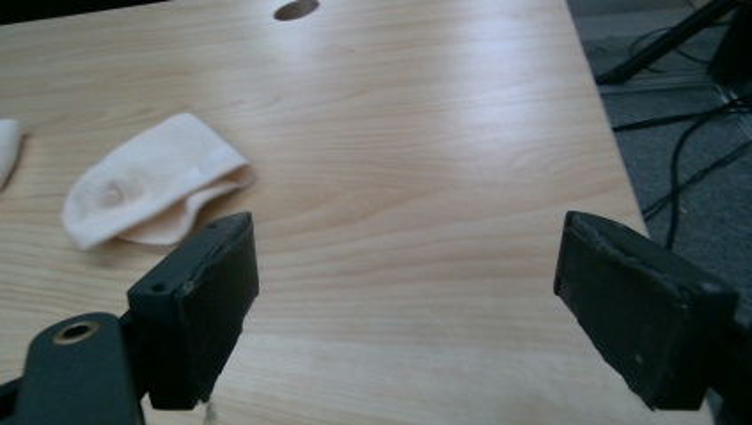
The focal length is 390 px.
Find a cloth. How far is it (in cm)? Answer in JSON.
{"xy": [139, 195], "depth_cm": 22.8}
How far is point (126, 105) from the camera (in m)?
0.34
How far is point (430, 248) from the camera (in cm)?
18.2
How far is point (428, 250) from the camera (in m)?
0.18
